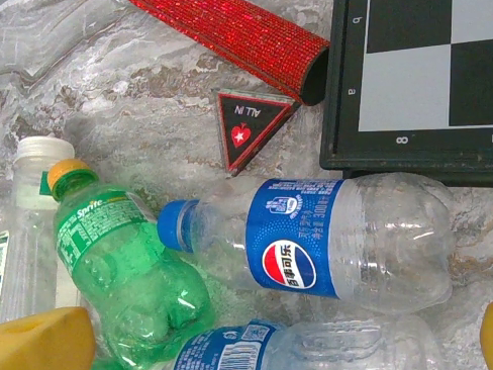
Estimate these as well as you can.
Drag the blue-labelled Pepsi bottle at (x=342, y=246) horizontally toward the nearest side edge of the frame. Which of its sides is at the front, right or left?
Right
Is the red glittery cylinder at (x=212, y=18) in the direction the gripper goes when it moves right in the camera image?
No
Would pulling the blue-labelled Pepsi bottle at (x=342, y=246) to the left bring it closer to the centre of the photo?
Yes
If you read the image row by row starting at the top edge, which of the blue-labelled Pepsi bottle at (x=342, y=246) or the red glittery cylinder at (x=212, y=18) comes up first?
The red glittery cylinder
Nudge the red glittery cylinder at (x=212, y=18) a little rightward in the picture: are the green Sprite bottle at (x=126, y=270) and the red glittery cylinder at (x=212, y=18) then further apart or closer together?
Further apart
